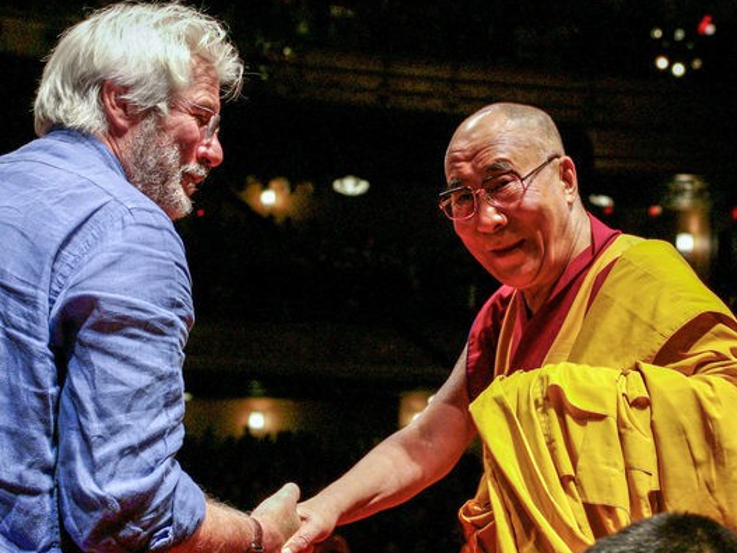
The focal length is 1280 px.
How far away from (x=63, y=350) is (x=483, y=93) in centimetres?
1365

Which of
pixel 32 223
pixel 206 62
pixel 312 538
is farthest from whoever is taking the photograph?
pixel 312 538

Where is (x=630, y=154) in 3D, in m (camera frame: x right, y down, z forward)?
(3.18, -1.48, 15.36)

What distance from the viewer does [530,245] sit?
2.89 meters

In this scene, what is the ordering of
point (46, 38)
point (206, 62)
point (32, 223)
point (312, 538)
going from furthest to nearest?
point (46, 38), point (312, 538), point (206, 62), point (32, 223)

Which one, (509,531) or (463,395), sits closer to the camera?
(509,531)

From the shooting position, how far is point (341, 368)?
15.1 m

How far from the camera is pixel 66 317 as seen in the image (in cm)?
184

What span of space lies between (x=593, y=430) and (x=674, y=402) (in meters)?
0.17

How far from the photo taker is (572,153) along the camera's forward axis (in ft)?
51.0

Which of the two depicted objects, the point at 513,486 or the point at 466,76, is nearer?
the point at 513,486

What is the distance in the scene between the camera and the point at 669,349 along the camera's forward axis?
2560 millimetres

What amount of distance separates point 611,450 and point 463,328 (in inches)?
507

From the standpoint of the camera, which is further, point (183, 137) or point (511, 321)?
point (511, 321)

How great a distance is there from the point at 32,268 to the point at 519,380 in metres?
1.05

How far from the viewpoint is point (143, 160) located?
6.99 ft

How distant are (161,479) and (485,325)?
1.43m

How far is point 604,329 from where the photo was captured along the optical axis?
2.61 m

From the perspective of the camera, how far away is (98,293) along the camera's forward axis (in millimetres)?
1809

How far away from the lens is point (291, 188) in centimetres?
1671

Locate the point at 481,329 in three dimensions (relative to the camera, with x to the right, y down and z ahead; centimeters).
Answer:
(28, 13, 312)

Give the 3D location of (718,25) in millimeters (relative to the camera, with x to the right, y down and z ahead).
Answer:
(4229, -3033, 15201)

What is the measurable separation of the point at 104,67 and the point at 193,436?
11284mm
